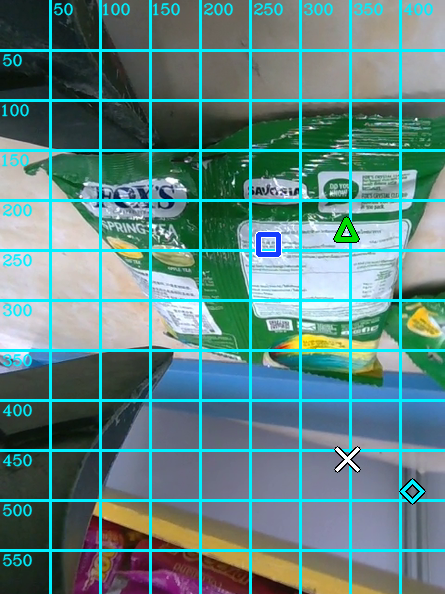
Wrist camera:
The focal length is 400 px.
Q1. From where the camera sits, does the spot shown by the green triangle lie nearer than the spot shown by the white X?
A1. yes

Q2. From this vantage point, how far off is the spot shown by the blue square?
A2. around 13.1 cm

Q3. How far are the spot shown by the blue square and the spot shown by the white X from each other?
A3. around 69.7 cm

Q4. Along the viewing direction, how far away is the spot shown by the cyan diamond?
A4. around 71.8 cm

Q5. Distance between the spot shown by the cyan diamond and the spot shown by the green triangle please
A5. around 75.5 cm

